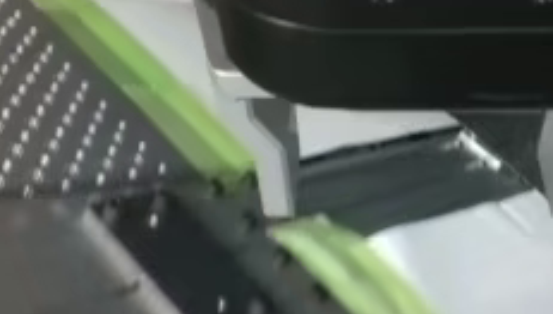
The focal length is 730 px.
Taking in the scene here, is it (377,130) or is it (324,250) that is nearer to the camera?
(324,250)

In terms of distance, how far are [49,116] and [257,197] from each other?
12.3 centimetres

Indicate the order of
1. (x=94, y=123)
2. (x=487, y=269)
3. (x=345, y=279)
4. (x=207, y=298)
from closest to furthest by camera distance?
1. (x=207, y=298)
2. (x=345, y=279)
3. (x=94, y=123)
4. (x=487, y=269)

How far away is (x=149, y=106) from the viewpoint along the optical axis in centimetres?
47.4

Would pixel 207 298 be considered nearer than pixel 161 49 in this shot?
Yes

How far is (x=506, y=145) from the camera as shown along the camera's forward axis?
25.40 inches

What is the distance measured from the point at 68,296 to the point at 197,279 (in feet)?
0.198

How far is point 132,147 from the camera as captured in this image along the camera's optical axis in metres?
0.431

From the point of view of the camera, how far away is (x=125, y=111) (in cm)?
45.8

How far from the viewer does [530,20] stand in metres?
0.079

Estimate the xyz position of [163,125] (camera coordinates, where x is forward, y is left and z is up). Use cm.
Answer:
(46.2, 6.9, 1.9)

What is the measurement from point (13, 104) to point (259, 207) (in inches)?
5.72

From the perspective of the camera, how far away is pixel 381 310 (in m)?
0.391

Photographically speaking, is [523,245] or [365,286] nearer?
[365,286]

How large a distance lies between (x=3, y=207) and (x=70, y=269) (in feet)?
0.151

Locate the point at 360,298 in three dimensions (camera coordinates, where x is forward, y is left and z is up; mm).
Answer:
(393, -45, -77)

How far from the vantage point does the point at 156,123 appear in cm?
46.2

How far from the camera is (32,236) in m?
0.344

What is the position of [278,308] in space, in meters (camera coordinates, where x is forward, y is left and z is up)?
(0.364, -0.001, -0.075)

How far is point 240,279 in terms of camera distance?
37.0 cm

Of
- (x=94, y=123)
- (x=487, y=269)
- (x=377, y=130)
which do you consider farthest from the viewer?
(x=377, y=130)

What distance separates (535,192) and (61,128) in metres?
0.403

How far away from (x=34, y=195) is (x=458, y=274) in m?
0.253
